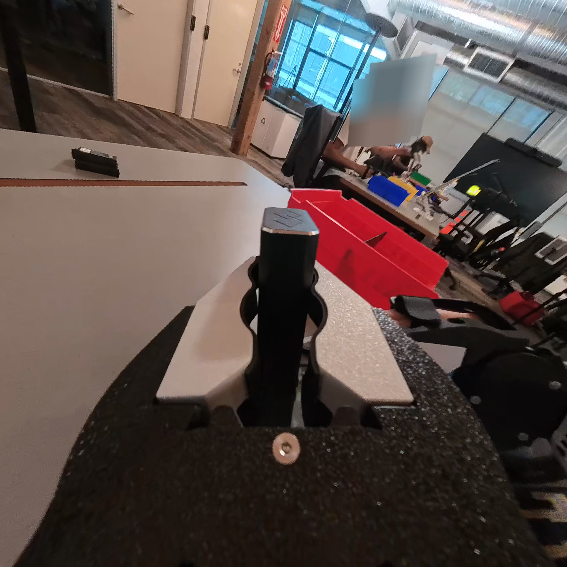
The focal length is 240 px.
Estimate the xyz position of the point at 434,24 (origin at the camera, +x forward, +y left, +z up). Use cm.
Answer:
(390.0, -248.1, 423.9)

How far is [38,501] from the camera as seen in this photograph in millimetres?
130

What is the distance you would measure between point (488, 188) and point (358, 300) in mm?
4268

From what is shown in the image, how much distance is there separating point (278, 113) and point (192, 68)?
1385 mm

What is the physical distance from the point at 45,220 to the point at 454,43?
7468 mm

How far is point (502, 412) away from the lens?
0.149 meters

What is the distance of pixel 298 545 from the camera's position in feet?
0.125

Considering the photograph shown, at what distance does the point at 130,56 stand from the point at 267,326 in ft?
14.690

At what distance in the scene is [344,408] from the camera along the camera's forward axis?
0.060 metres

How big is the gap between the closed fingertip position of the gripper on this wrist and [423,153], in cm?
377.0

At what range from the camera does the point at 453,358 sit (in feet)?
0.480

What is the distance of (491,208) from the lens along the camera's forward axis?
3.781m

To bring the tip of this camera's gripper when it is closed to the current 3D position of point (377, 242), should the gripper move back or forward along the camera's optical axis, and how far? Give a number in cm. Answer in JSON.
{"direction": "forward", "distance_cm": 36.9}

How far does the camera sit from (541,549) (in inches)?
1.63

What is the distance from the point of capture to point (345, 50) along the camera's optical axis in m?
4.415

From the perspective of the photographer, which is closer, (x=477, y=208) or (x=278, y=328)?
(x=278, y=328)

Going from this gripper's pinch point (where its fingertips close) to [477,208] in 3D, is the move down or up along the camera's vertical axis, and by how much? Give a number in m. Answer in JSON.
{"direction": "up", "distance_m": 1.296}

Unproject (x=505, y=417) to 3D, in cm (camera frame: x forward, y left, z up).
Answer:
(15.0, -13.9, -8.4)

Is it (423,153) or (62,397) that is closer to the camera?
(62,397)

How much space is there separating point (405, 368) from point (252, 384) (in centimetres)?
4.6

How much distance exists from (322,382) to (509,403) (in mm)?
155

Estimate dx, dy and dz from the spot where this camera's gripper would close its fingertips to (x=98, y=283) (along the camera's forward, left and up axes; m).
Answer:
(0.090, 0.188, -0.015)

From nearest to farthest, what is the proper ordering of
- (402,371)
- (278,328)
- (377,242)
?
1. (402,371)
2. (278,328)
3. (377,242)

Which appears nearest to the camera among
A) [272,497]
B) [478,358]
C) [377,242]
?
[272,497]

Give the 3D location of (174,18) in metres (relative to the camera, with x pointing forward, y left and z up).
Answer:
(3.089, 1.409, 3.442)

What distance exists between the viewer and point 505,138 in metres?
4.862

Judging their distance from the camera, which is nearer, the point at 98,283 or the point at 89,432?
the point at 89,432
